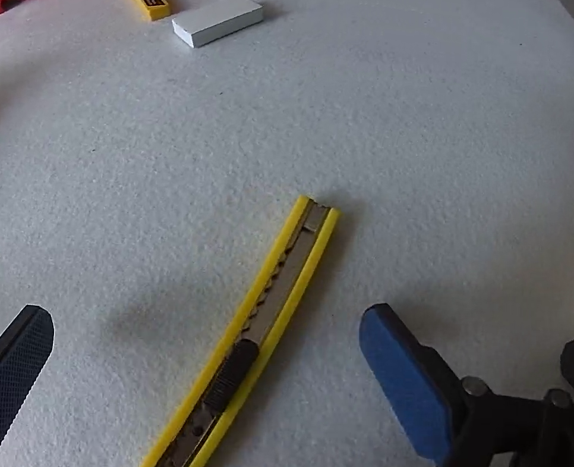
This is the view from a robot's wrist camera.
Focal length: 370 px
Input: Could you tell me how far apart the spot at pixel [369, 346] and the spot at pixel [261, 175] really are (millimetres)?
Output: 77
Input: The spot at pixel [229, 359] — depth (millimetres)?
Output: 108
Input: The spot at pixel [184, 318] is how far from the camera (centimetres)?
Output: 11.8
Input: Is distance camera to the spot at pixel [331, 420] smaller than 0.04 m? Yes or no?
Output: no
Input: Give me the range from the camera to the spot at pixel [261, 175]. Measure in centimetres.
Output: 14.3
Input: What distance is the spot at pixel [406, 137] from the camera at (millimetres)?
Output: 158
